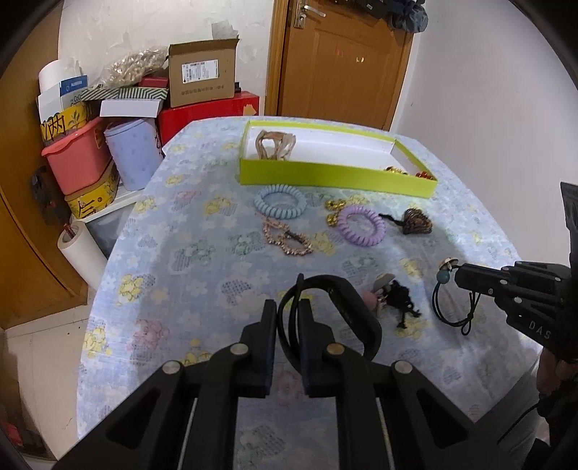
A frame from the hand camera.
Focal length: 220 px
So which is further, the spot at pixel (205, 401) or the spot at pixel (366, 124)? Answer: It would be the spot at pixel (366, 124).
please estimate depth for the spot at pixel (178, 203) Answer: Its depth is about 218 mm.
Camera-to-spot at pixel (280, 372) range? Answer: It's 122 mm away.
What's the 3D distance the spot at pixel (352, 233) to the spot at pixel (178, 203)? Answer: It's about 183 mm.
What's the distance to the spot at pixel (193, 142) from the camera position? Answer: That's 330 mm.
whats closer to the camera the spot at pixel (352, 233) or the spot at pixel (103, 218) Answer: It looks like the spot at pixel (352, 233) is nearer.
